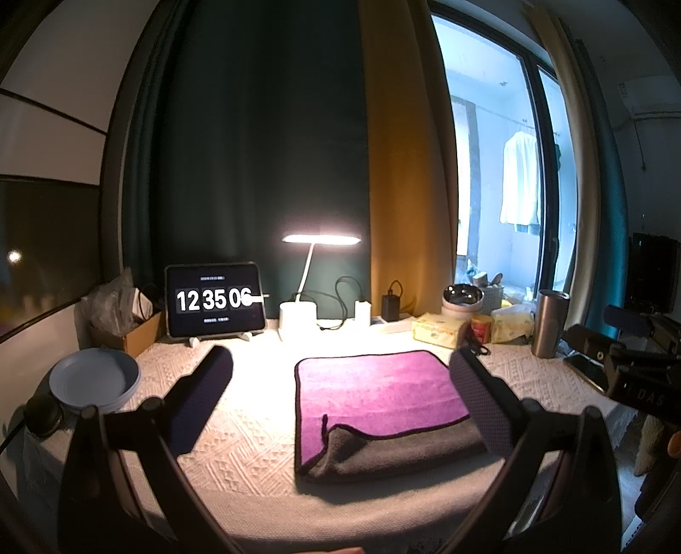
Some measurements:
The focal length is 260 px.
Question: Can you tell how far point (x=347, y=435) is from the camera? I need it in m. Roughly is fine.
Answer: about 0.27 metres

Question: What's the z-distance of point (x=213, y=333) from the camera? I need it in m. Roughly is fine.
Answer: about 0.56 metres

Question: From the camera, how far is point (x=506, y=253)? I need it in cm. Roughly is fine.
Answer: about 228 centimetres

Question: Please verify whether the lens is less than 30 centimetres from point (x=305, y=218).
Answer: no

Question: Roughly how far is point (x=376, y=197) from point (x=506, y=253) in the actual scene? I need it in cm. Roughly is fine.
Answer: about 228 centimetres

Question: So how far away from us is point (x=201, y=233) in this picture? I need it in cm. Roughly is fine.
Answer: about 62 centimetres

